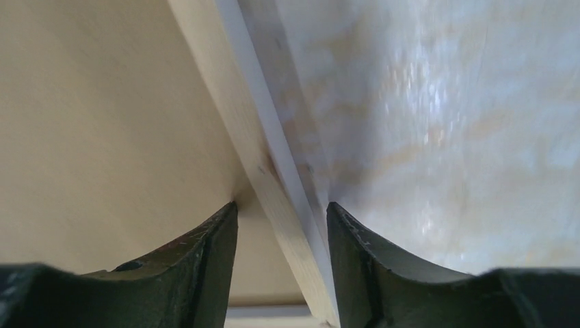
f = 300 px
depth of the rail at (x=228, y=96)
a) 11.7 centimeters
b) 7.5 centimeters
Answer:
a)
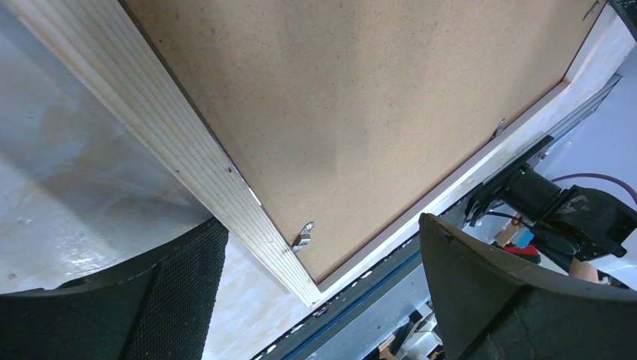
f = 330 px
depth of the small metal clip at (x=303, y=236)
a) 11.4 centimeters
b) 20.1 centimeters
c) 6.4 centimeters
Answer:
b)
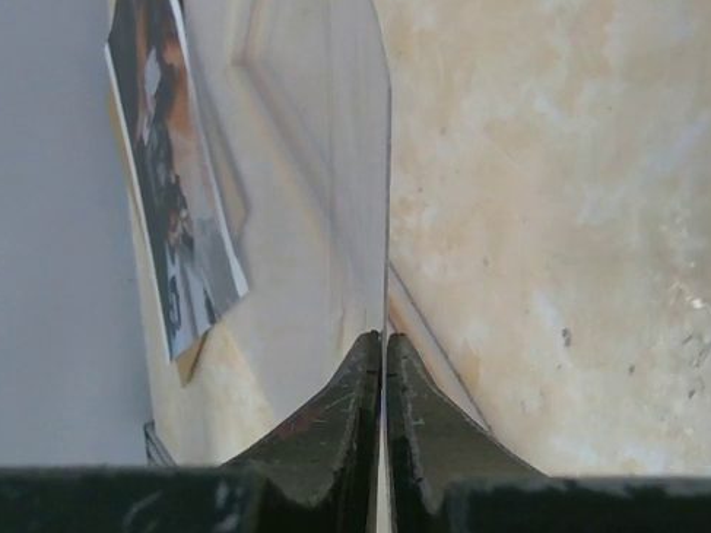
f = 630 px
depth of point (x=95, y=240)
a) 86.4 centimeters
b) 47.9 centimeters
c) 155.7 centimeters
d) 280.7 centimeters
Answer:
a)
